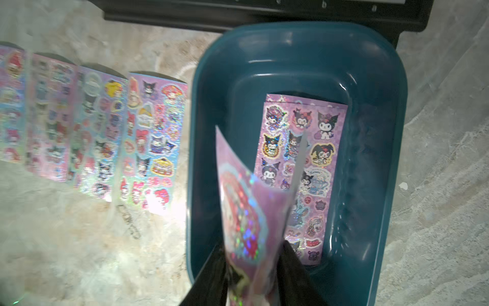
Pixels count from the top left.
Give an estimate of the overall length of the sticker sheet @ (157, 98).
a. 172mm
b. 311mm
a
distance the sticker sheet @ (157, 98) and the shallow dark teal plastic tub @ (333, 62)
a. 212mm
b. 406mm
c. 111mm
a
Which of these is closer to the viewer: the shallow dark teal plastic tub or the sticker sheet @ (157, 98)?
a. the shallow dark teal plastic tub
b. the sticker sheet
a
